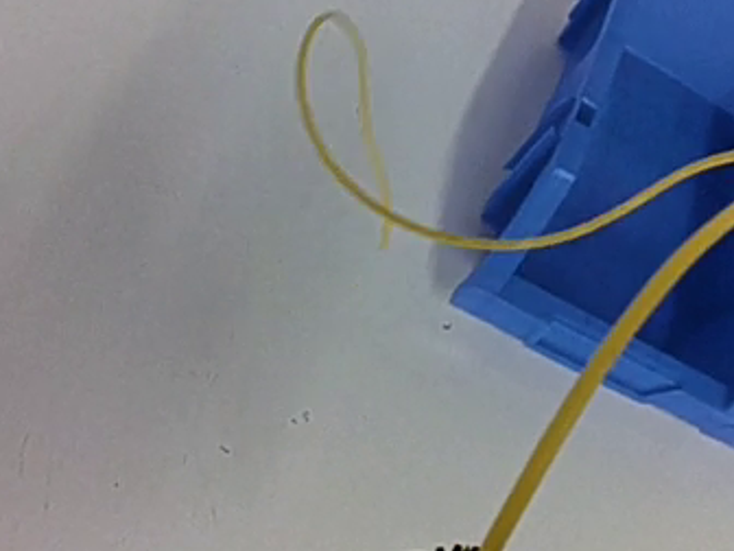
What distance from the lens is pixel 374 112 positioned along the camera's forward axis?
1.284 ft

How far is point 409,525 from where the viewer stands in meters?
0.334

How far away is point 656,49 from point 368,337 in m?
0.263

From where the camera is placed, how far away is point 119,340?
12.91 inches

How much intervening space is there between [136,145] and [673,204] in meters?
0.305

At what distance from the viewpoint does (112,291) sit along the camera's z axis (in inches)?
13.13

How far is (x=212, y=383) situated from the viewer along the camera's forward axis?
13.12 inches

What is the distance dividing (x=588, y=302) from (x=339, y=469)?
15.8cm

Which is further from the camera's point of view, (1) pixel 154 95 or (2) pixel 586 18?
(2) pixel 586 18

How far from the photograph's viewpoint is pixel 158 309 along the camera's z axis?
336 mm

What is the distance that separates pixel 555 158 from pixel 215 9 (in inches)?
8.48

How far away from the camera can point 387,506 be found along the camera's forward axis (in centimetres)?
33.5

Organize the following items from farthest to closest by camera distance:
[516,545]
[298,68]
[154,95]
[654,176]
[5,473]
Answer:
1. [654,176]
2. [298,68]
3. [154,95]
4. [516,545]
5. [5,473]

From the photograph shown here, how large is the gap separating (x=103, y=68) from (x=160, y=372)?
6.28 inches

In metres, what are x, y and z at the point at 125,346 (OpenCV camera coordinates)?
(-0.110, 0.033, 0.328)

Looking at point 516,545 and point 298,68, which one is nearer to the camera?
point 516,545

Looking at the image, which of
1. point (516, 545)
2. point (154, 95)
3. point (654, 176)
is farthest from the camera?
point (654, 176)

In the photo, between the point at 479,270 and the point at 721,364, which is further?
the point at 721,364

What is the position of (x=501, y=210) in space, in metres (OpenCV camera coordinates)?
(0.067, -0.032, 0.365)

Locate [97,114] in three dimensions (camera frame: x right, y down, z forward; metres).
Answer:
(-0.138, -0.078, 0.355)

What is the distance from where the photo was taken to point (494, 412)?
360 mm

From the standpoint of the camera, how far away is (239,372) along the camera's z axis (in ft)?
1.106

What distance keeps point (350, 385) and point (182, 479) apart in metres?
0.090
